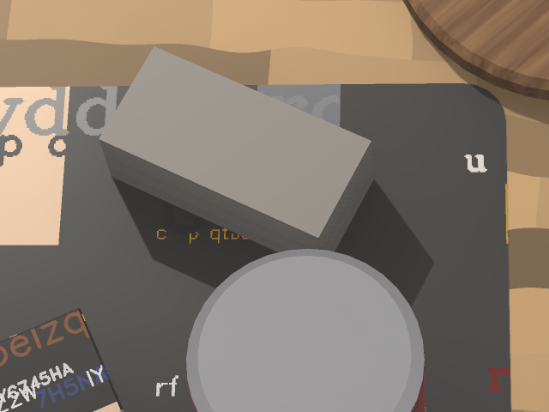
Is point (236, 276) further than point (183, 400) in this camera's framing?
No

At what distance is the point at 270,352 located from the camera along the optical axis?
0.669 metres

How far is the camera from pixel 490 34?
2.677 feet

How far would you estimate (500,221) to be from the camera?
2.625 feet

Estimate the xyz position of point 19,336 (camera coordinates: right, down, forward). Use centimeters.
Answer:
(-8.5, 4.3, 72.4)

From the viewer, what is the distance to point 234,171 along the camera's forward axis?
0.779 meters

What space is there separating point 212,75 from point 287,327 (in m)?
0.153

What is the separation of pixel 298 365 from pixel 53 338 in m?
0.099

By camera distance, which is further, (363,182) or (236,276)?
(363,182)

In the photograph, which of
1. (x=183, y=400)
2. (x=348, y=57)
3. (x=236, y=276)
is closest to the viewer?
(x=236, y=276)

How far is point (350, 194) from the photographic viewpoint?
2.575 ft

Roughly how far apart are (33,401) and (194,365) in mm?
72

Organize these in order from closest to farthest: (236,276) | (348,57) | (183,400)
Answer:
(236,276)
(183,400)
(348,57)

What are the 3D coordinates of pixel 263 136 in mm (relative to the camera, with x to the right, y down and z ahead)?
(-4, -25, 784)

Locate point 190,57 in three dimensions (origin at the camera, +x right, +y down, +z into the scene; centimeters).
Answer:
(-3.3, -5.8, 83.7)

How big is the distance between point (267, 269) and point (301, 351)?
0.030 meters

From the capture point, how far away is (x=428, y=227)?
2.629 ft

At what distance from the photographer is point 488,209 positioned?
0.802m

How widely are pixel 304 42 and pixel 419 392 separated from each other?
21.0cm

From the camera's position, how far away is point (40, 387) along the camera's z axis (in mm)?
716

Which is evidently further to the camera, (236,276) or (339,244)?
(339,244)

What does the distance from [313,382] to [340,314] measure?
0.024 meters

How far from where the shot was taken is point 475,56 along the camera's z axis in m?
0.813
